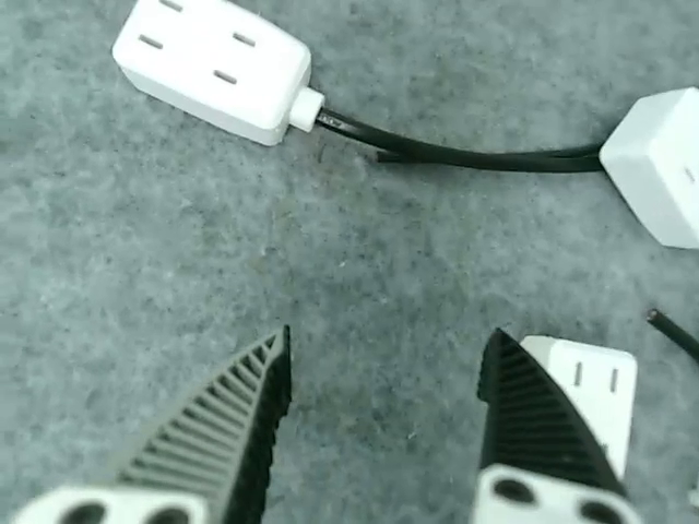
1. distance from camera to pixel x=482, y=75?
6.9 in
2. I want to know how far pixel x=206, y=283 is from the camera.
5.8 in
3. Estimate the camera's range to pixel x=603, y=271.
6.8 in
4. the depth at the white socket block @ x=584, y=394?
5.6 in
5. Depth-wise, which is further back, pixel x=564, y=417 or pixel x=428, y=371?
pixel x=428, y=371
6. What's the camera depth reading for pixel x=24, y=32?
5.9 in
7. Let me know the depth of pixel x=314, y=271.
6.1 in
